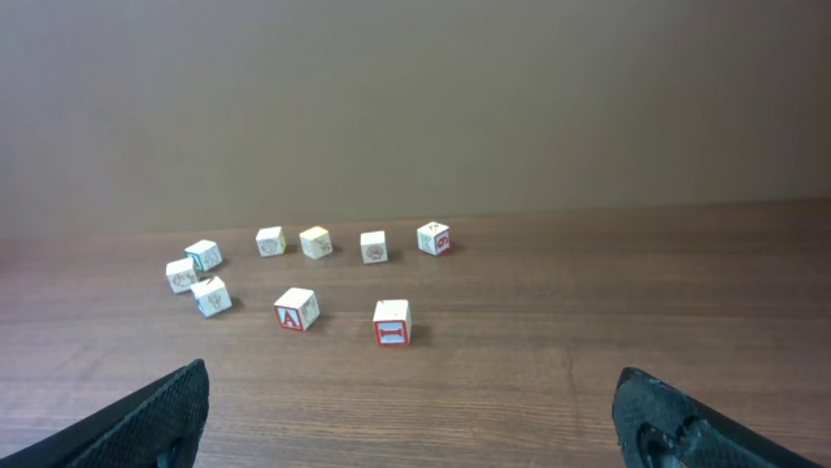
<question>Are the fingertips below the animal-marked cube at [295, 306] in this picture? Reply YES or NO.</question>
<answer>YES.</answer>
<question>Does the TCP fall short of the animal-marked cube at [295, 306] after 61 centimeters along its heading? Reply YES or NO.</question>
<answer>NO</answer>
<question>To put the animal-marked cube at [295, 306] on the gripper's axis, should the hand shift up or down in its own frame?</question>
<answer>In the gripper's own frame, the vertical direction toward the animal-marked cube at [295, 306] is down.</answer>
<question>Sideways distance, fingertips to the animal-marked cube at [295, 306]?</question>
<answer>Roughly 11.4 centimeters left for the animal-marked cube at [295, 306].</answer>
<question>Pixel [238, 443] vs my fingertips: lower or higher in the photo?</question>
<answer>Pixel [238, 443] is lower in the photo.</answer>
